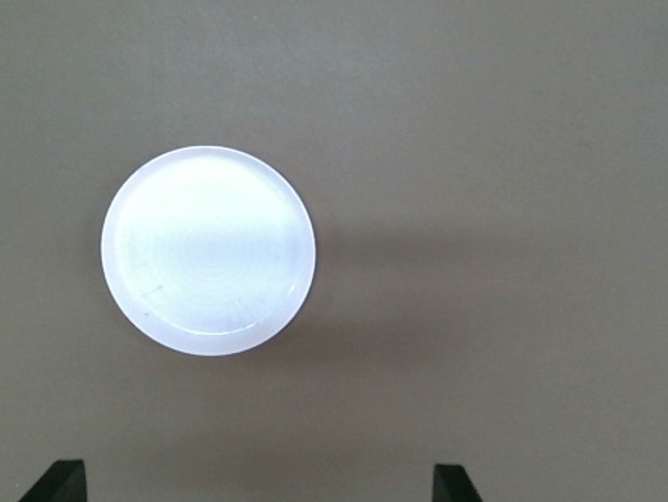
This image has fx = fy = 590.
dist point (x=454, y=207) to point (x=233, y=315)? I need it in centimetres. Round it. approx. 22 cm
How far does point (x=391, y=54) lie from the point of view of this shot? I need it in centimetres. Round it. approx. 50 cm
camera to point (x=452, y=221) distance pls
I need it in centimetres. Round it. approx. 53 cm
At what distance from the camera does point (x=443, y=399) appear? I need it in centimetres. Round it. approx. 56 cm
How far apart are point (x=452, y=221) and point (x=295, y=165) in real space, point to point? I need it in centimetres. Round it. approx. 15 cm
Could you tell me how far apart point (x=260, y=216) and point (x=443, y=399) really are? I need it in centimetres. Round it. approx. 24 cm
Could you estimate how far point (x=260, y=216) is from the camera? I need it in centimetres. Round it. approx. 51 cm
